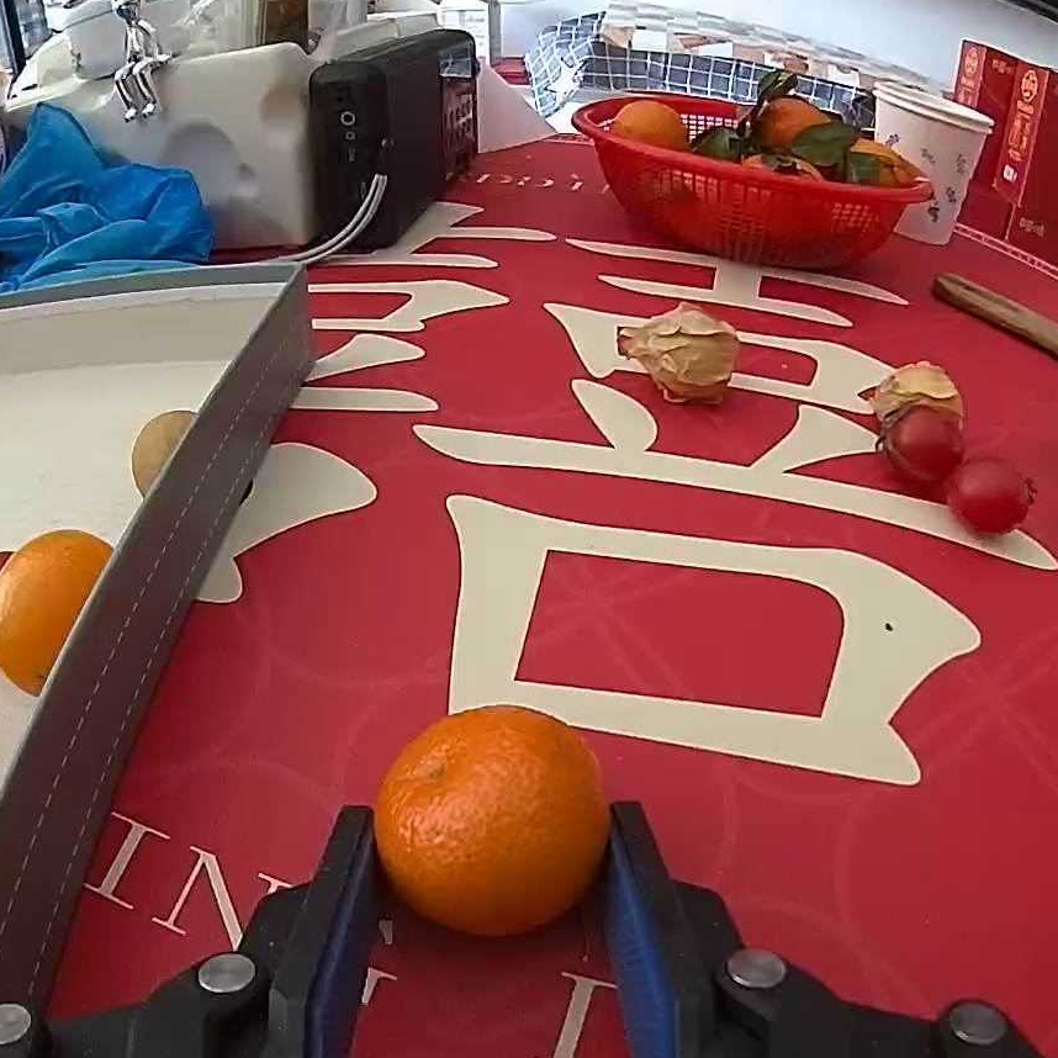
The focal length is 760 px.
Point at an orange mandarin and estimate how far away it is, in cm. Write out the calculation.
Position in the image: (491, 819)
Edges: (378, 842), (610, 803)
Apparent size = sqrt((610 - 378)^2 + (842 - 803)^2) = 235 px
Physical size ≈ 3.4 cm
Depth = focal length * physical size / apparent size = 760 * 3.4 / 235 = 11.0 cm
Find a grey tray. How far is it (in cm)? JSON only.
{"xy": [162, 588], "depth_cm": 14.8}
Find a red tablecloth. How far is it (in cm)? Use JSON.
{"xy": [754, 884], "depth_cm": 12.2}
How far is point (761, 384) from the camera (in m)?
0.22
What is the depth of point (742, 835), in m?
0.13
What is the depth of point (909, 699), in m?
0.14
